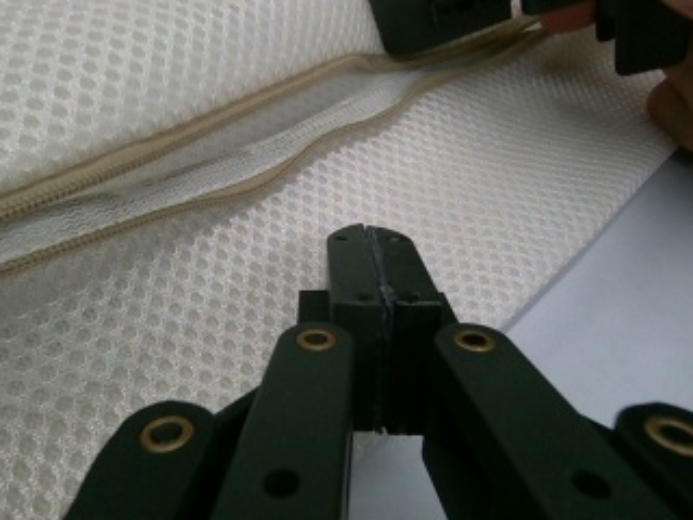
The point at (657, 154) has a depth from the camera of 18.4 centimeters.
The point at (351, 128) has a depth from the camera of 15.1 centimeters.
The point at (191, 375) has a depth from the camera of 9.4 centimeters.
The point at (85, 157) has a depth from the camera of 10.8 centimeters.
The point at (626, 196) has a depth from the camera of 16.7 centimeters.
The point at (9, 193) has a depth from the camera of 10.0 centimeters.
